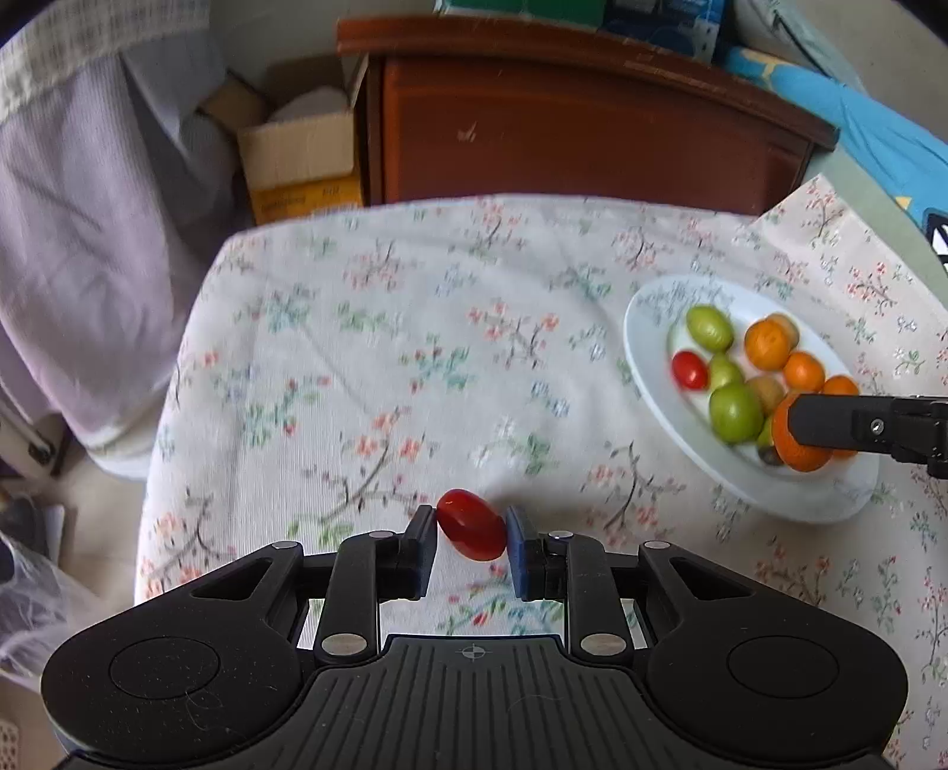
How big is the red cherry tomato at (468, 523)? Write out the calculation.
True size ~ 2.9 cm
Edge pixels: (442, 496), (500, 555)
Size in the image = sqrt((500 - 442)**2 + (555 - 496)**2) = 83 px
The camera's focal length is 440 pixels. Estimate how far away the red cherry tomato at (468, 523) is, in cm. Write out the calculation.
Depth = focal length * true size / size in the image = 440 * 2.9 / 83 = 15.4 cm
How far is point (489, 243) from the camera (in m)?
0.31
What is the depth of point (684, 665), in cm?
5.2
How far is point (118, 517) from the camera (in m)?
0.46
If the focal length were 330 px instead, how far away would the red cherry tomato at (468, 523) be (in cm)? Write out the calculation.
Depth = focal length * true size / size in the image = 330 * 2.9 / 83 = 11.5 cm
